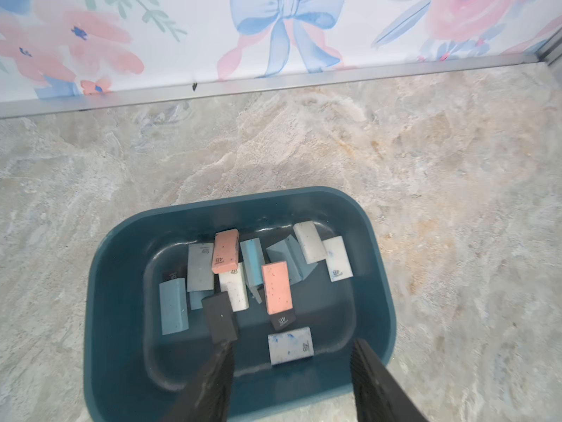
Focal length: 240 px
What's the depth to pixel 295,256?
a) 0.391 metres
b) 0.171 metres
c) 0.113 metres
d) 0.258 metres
d
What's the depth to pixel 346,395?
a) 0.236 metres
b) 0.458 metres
a
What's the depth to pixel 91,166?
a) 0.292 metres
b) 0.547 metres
a
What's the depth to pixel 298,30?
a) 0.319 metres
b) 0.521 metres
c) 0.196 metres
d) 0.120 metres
a
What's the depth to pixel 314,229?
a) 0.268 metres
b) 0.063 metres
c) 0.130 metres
a
